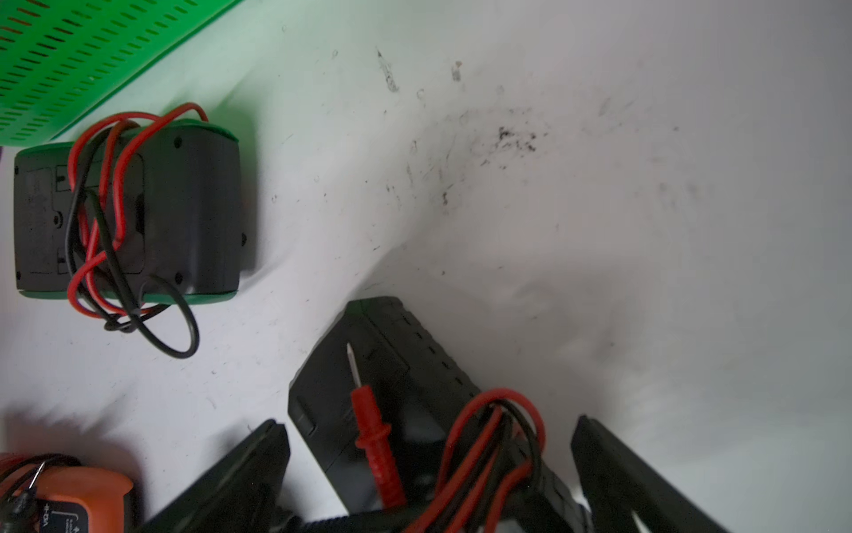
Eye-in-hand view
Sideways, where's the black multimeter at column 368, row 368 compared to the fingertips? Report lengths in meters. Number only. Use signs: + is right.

-0.021

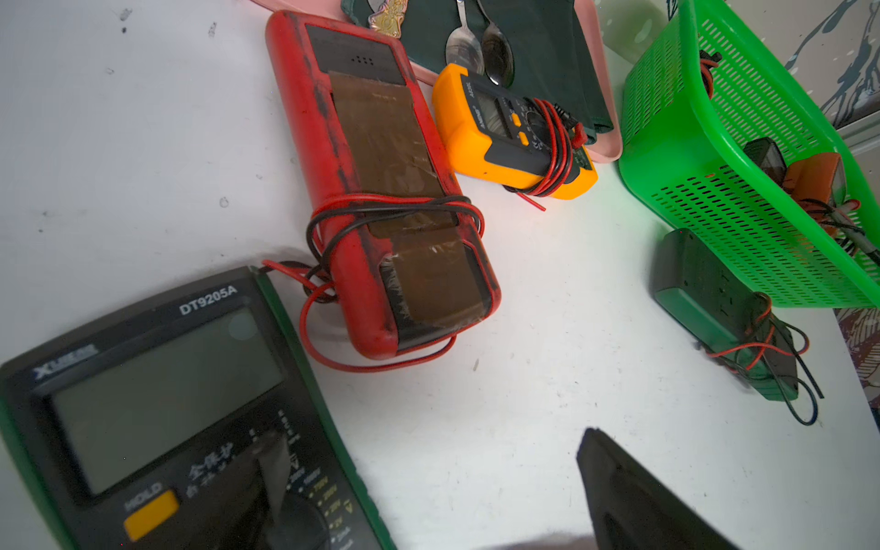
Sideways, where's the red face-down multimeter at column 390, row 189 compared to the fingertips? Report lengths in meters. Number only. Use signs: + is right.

-0.023

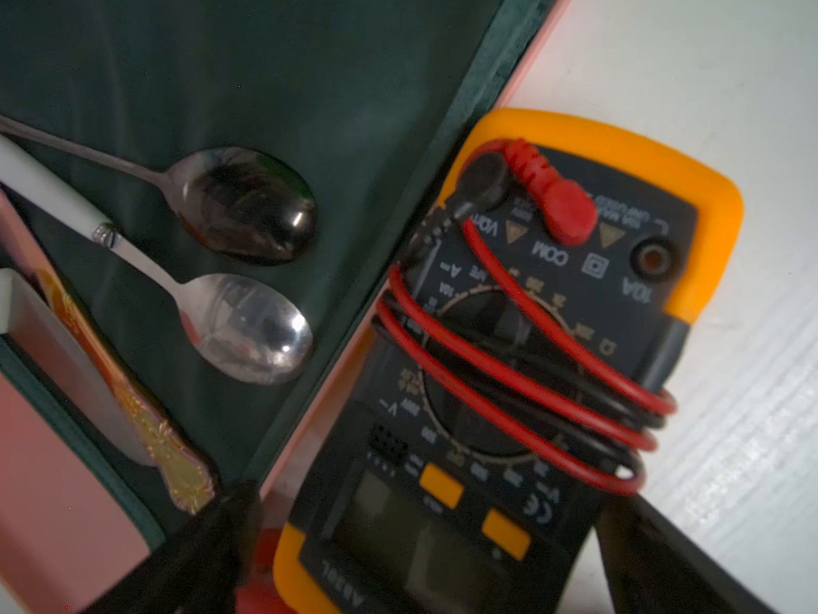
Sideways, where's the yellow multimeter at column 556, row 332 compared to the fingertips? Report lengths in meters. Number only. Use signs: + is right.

0.027

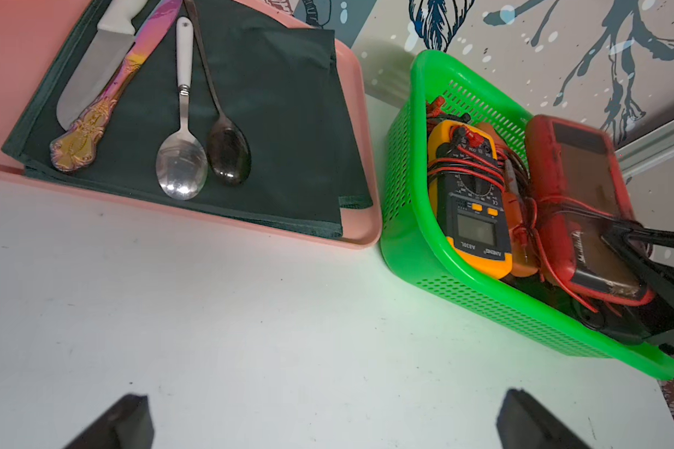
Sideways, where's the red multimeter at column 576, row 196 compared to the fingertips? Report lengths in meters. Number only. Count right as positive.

0.235

